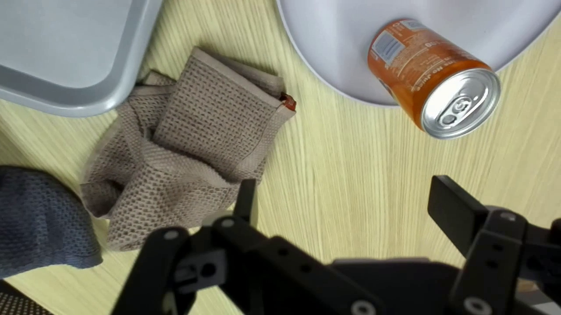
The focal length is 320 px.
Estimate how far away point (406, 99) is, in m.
0.227
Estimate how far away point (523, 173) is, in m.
0.433
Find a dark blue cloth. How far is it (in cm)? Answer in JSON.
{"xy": [41, 218], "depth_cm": 30.7}
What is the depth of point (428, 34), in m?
0.239
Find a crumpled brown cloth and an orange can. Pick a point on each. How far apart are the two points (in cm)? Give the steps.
Crumpled brown cloth: pixel (211, 118), depth ≈ 26.5 cm
Orange can: pixel (408, 65), depth ≈ 22.8 cm
Gap across the image ≈ 15.3 cm
Depth gap = 26.5 - 22.8 = 3.7 cm
Total distance = √(gap across the image² + depth gap²) = √(15.3² + 3.7²) = 15.7 cm
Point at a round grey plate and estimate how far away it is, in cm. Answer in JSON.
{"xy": [333, 48], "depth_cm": 27.9}
